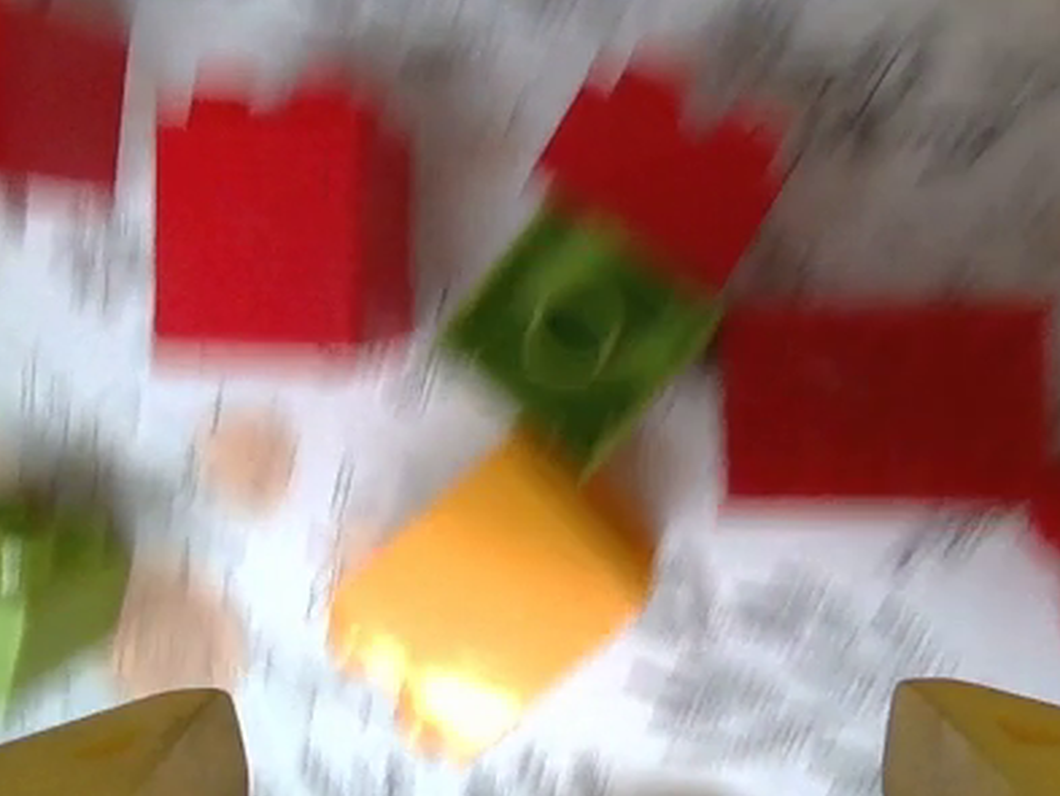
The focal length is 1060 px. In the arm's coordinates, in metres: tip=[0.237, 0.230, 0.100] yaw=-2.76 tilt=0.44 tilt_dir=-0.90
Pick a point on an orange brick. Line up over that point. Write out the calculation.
Orange brick: at (486, 589)
Where the gripper would land: (614, 575)
Gap right in the picture ~ -0.018 m
Gap up in the picture ~ -0.001 m
Picture right, in the arm's axes = (cos(yaw), sin(yaw)) = (cos(-2.76), sin(-2.76)) = (-0.928, -0.372)
Picture up, in the arm's axes = (-sin(yaw), cos(yaw)) = (0.372, -0.928)
Move = gap right * picture right + gap up * picture up = -0.018 * (-0.928, -0.372) + (-0.001) * (0.372, -0.928) = (0.016, 0.008) m
Target = tip + move = (0.237, 0.230) + (0.016, 0.008) = (0.253, 0.238) m
Length of the move = sqrt(0.016**2 + 0.008**2) = 0.018 m
Lined up before moving (within 0.02 m)? 0.018 < 0.02, so yes
